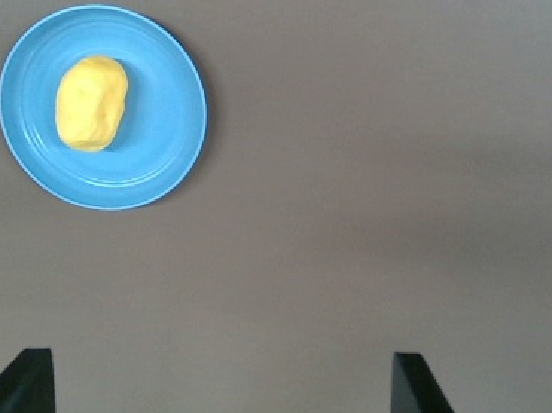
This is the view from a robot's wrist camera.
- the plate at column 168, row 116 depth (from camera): 22 inches.
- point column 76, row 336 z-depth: 26 inches.
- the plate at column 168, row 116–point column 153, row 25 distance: 4 inches.
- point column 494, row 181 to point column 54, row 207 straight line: 18 inches.
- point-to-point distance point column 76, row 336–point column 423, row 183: 16 inches.
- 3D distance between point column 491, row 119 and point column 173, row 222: 13 inches.
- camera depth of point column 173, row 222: 24 inches.
